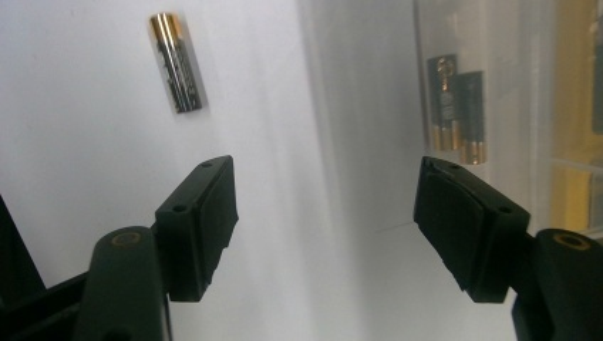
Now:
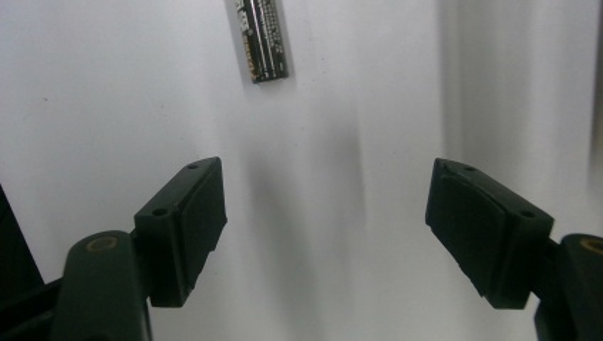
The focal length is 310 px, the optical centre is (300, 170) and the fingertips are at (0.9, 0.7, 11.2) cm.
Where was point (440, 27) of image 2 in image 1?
[309, 70]
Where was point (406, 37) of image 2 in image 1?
[285, 77]
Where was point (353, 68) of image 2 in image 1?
[249, 99]
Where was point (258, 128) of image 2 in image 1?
[185, 143]
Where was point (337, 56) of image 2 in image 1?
[237, 92]
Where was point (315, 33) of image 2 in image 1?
[220, 77]
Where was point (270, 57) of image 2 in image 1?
[186, 96]
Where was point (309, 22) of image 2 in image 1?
[215, 69]
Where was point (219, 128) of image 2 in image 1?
[158, 144]
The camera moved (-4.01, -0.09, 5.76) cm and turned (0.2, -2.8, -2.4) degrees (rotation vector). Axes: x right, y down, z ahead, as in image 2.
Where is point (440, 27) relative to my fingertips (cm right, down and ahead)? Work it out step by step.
Match in image 1: (309, 70)
Lens distortion: small
Corrected for the turn = (309, 70) rotated by (-0.2, 2.8, 2.4) degrees = (328, 72)
Parallax in x = 328 - 440 = -112 px
Pixels from centre = 328 - 300 = 28 px
Depth = (focal length × move right - pixels from centre × move ahead) / parallax = (310 × (-4.01) - 28 × 5.76) / (-112) = (-1243.1 - 161.28) / (-112) = -1404.38 / (-112) = 12.5 cm
Right of the camera = (x - centre x) × depth / focal length = (440 - 300) × 12.5 / 310 = 5.6 cm
Down from the camera = (y - centre y) × depth / focal length = (27 - 170) × 12.5 / 310 = -5.8 cm
From the fingertips = (right, down, depth) - fingertips = (5.6, -5.8, 12.5) - (0.9, 0.7, 11.2) = (4.7, -6.5, 1.3) cm
Between the fingers? no
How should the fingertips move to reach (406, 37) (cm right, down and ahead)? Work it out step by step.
Match in image 1: (285, 77)
Lens distortion: small
Corrected for the turn = (285, 77) rotated by (-0.2, 2.8, 2.4) degrees = (304, 78)
Parallax in x = 304 - 406 = -102 px
Pixels from centre = 304 - 300 = 4 px
Depth = (focal length × move right - pixels from centre × move ahead) / parallax = (310 × (-4.01) - 4 × 5.76) / (-102) = (-1243.1 - 23.04) / (-102) = -1266.14 / (-102) = 12.4 cm
Right of the camera = (x - centre x) × depth / focal length = (406 - 300) × 12.4 / 310 = 4.2 cm
Down from the camera = (y - centre y) × depth / focal length = (37 - 170) × 12.4 / 310 = -5.3 cm
From the fingertips = (right, down, depth) - fingertips = (4.2, -5.3, 12.4) - (0.9, 0.7, 11.2) = (3.3, -6.0, 1.2) cm
Between the fingers? no
